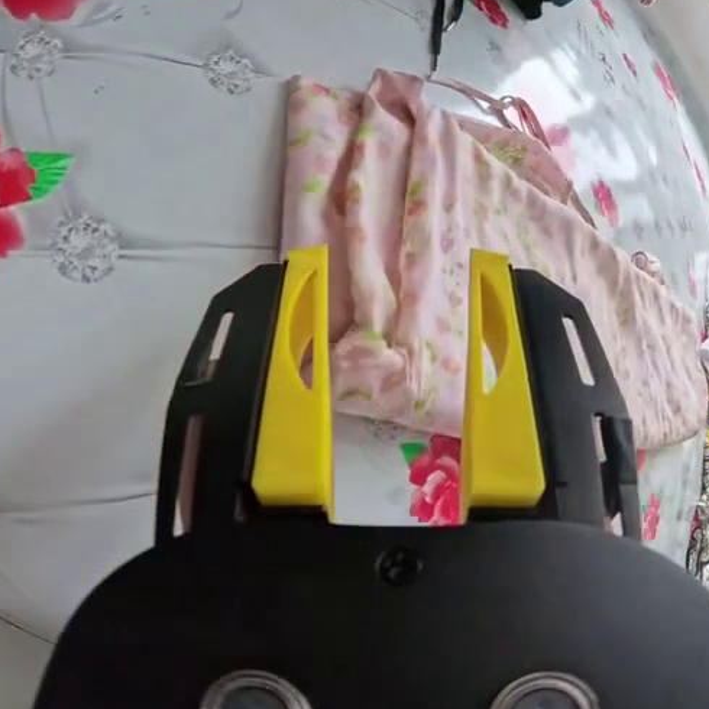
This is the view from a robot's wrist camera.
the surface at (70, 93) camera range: 6 inches
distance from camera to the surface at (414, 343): 9 inches
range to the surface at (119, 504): 7 inches
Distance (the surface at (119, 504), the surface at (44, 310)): 4 inches
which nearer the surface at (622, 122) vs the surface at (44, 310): The surface at (44, 310)
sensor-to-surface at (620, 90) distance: 23 inches
